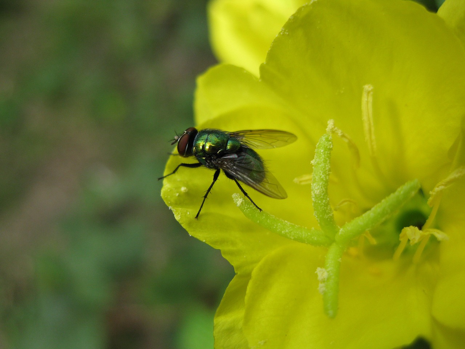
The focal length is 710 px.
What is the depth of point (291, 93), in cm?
5.0
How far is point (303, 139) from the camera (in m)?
0.052
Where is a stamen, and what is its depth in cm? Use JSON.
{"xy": [370, 128], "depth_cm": 5.0}
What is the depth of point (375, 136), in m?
0.050
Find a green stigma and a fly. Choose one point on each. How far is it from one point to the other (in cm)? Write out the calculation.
Green stigma: at (328, 224), depth ~ 4.6 cm
Fly: at (233, 157), depth ~ 5.5 cm
Gap in the image plane ~ 0.8 cm
Depth gap = 5.5 - 4.6 = 0.9 cm
Straight-line distance = sqrt(gap in the image plane**2 + depth gap**2) = sqrt(0.8**2 + 0.9**2) = 1.2 cm
